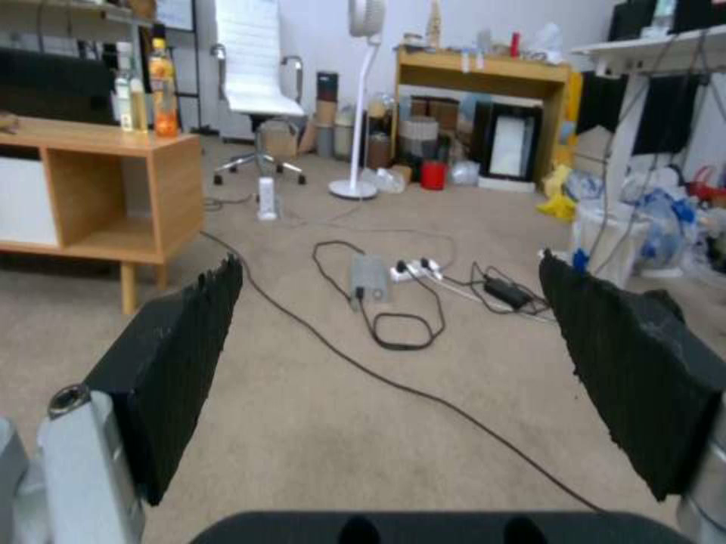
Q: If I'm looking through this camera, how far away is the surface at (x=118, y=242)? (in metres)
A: I'd say 1.097 m.
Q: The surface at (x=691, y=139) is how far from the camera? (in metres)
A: About 3.295 m.
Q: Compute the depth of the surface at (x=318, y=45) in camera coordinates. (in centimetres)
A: Maybe 361.6 cm.
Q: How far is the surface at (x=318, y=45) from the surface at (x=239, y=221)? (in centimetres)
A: That's roughly 228.6 cm.
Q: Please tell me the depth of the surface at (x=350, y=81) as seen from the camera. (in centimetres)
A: About 372.6 cm.
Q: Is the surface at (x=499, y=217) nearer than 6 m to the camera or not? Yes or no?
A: yes
